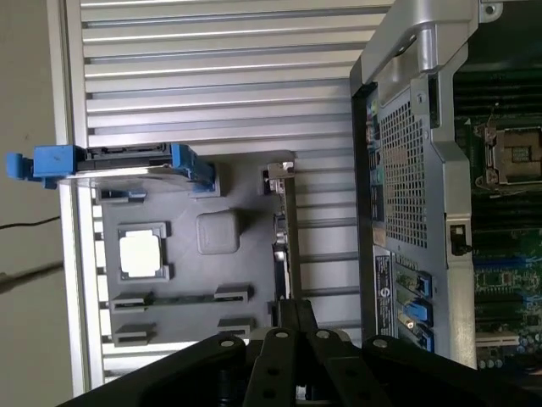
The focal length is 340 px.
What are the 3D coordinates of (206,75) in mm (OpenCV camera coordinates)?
(-74, -149, 377)

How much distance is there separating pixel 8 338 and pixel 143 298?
127.6 cm

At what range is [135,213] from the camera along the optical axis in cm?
37.1

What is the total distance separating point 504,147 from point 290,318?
0.343 meters

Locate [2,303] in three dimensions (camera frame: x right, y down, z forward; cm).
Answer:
(-99.6, 35.5, 122.4)

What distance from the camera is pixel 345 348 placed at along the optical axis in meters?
0.104

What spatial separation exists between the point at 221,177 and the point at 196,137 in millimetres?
55

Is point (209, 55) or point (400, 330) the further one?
point (209, 55)

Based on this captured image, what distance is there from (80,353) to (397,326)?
0.359m

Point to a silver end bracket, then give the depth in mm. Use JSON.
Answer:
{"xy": [279, 168], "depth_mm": 253}

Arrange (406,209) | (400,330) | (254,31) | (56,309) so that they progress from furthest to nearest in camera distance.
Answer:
(56,309) → (254,31) → (400,330) → (406,209)

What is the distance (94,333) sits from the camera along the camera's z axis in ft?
1.251

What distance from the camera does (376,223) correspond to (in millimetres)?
346

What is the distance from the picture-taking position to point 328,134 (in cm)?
37.8

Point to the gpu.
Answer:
(288,233)

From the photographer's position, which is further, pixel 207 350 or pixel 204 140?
pixel 204 140

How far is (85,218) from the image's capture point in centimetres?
37.8

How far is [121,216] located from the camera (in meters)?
0.372

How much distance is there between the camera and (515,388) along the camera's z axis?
8.4 cm
